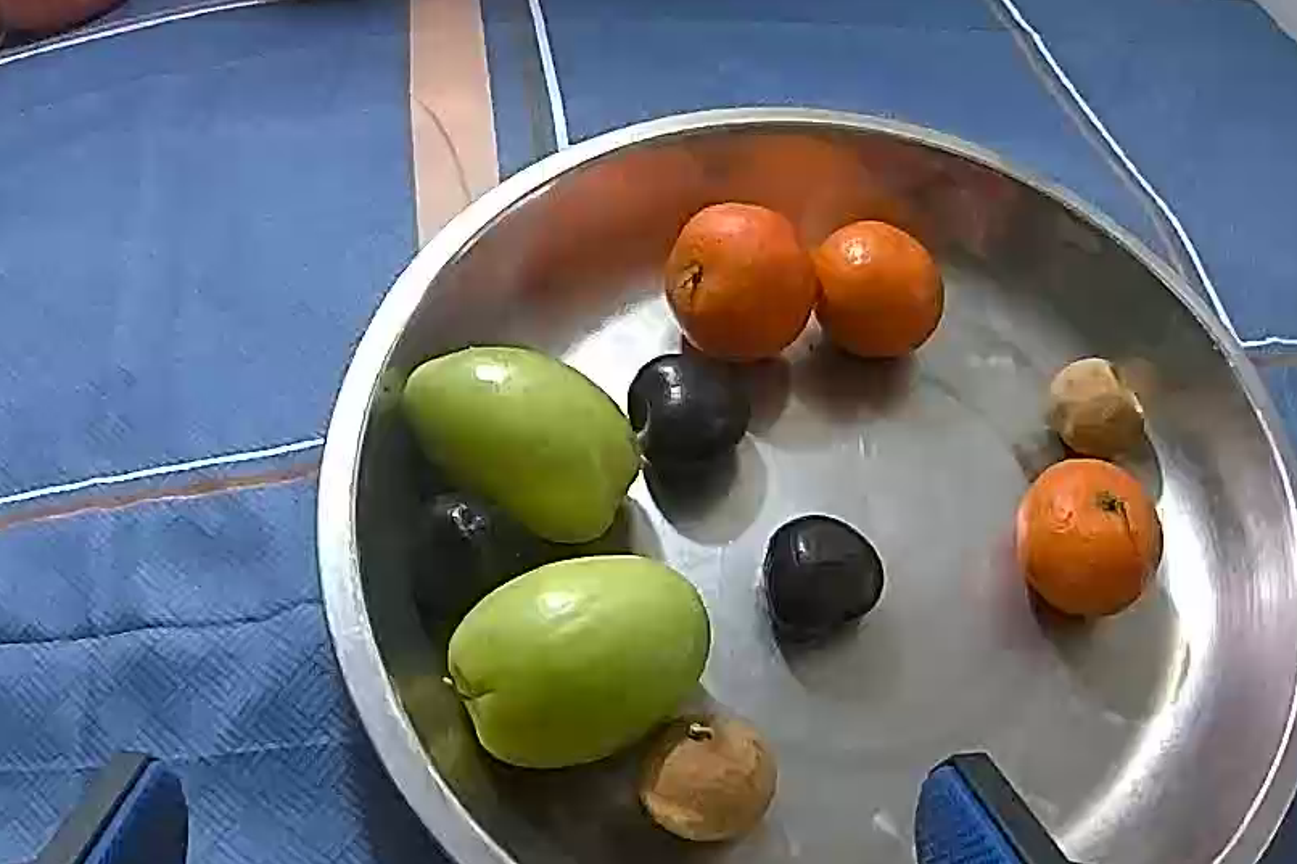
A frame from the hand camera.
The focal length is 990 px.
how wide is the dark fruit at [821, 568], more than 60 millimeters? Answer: No.
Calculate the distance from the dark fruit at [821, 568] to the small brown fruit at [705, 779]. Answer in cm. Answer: 5.4
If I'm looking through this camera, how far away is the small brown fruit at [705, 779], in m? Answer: 0.178
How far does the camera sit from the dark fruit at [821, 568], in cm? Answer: 20.4
